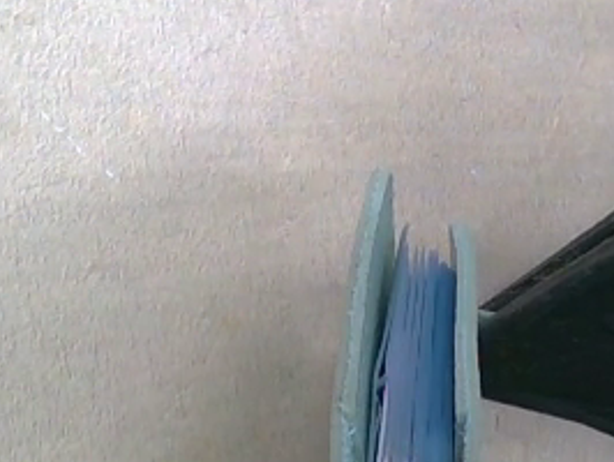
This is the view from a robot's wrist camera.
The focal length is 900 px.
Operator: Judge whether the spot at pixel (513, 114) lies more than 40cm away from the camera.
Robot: no
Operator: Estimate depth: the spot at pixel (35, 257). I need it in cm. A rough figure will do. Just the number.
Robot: 18
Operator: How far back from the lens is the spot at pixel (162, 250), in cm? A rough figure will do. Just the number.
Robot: 19
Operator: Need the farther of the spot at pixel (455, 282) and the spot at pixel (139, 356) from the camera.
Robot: spot at pixel (139, 356)
